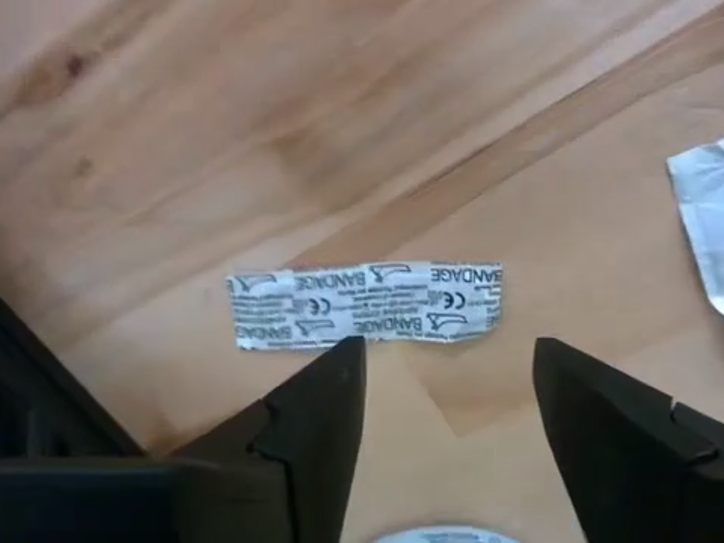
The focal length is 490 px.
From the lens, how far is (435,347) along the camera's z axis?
16.7 cm

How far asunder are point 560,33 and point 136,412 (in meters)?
0.188

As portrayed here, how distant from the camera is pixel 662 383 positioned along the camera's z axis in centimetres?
16.5

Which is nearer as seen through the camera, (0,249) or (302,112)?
(302,112)

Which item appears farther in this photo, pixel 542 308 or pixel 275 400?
pixel 542 308

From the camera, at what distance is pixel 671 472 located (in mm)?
54

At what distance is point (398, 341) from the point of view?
0.167 metres

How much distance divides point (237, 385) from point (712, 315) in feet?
0.545

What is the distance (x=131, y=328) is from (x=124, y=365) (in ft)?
0.051

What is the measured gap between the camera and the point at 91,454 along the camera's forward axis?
173 millimetres

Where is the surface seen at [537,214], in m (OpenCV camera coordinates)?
(0.055, -0.018, 0.148)

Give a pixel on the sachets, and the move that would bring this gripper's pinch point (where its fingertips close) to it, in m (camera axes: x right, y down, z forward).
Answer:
(367, 303), offset (-0.017, -0.009, 0.053)

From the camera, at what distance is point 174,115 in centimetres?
14.8

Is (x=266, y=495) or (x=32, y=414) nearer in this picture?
(x=266, y=495)

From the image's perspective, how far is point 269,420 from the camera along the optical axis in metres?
0.068

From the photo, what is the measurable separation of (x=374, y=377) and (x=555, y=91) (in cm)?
10.9

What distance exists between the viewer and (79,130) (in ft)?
0.497

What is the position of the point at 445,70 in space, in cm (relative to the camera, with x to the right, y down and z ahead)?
(2.4, -5.7, 13.7)
